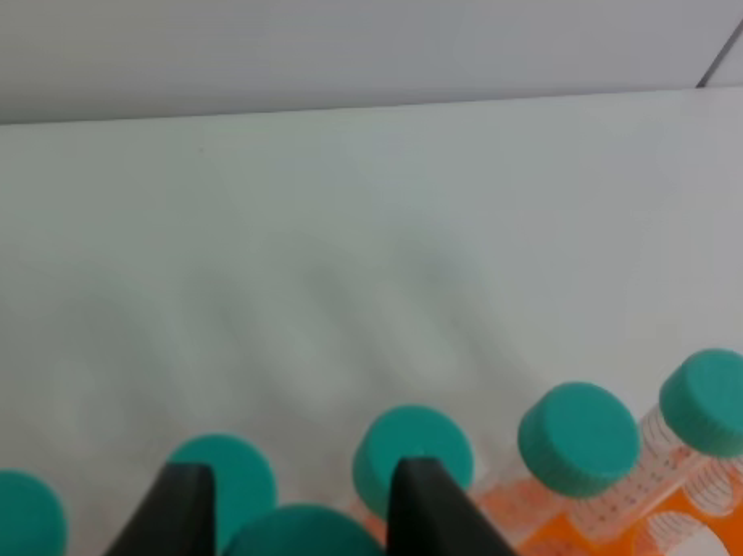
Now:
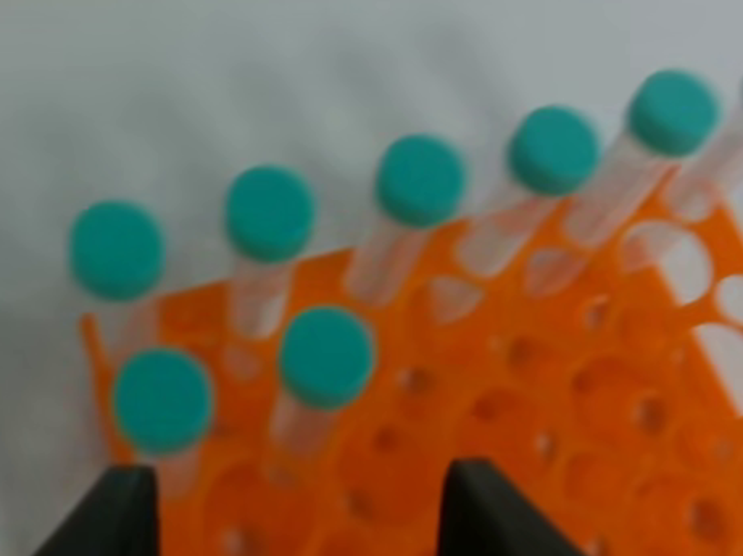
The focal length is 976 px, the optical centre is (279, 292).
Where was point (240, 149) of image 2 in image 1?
[187, 371]
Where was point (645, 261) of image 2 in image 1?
[651, 555]
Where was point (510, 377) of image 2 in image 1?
out of view
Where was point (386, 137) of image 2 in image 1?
[355, 372]
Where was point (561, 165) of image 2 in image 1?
[590, 461]
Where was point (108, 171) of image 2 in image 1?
[27, 385]
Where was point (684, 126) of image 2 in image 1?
[730, 422]
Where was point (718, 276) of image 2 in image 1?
out of view
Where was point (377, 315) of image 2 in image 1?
out of view
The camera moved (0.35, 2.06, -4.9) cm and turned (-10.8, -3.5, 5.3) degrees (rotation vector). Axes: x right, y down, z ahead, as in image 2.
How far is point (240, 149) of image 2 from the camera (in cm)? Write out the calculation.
In image 1: (187, 371)
Lens distortion: small
Corrected for the turn = (187, 371) rotated by (10.8, 3.5, -5.3) degrees = (246, 192)
Parallax in y = 192 − 149 = 43 px
Pixels from centre = 192 − 292 = -100 px
Depth = (focal length × move down − pixels from centre × move ahead) ÷ parallax = (976 × 2.06 − (-100) × (-4.9)) ÷ 43 = (2010.56 − 490) ÷ 43 = 1520.56 ÷ 43 = 35.4 cm
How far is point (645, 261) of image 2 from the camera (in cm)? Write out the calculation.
In image 1: (651, 555)
Lens distortion: small
Corrected for the turn = (651, 555) rotated by (10.8, 3.5, -5.3) degrees = (723, 332)
Parallax in x = 723 − 645 = 78 px
Pixels from centre = 723 − 279 = 444 px
Depth = (focal length × move right − pixels from centre × move ahead) ÷ parallax = (976 × 0.35 − 444 × (-4.9)) ÷ 78 = (341.6 − (-2175.6)) ÷ 78 = 2517.2 ÷ 78 = 32.3 cm
